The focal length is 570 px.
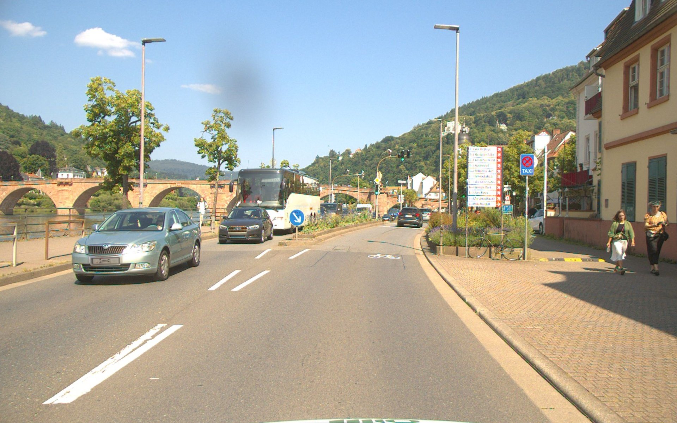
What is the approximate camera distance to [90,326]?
23.8ft

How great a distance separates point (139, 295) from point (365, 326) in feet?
14.8

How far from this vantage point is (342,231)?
29720mm

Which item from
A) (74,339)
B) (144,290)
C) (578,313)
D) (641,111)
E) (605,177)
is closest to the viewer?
(74,339)

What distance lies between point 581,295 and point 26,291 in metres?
9.77

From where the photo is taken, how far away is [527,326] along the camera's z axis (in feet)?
23.0

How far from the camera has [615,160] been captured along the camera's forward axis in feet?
71.5

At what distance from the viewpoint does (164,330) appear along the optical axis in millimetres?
7017

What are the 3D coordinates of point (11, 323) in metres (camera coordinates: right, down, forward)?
(-4.33, 1.43, 7.40)

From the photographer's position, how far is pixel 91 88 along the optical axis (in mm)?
23553

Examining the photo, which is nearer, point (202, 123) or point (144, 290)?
point (144, 290)

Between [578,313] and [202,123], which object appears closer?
[578,313]

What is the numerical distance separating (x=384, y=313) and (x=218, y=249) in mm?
12341

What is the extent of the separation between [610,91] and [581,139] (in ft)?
73.9

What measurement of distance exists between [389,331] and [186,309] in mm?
3142

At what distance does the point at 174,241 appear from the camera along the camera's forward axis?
1228cm

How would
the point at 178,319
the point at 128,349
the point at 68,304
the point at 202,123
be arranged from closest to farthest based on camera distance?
the point at 128,349 < the point at 178,319 < the point at 68,304 < the point at 202,123

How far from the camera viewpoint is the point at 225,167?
3699 cm

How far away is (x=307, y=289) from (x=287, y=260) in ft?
17.2

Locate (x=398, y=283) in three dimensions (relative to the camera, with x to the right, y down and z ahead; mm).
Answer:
(1071, 1423, 11270)

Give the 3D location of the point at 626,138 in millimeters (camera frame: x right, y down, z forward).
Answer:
(10227, -2400, 20652)

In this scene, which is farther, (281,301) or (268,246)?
(268,246)

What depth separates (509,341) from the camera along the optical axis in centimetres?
657
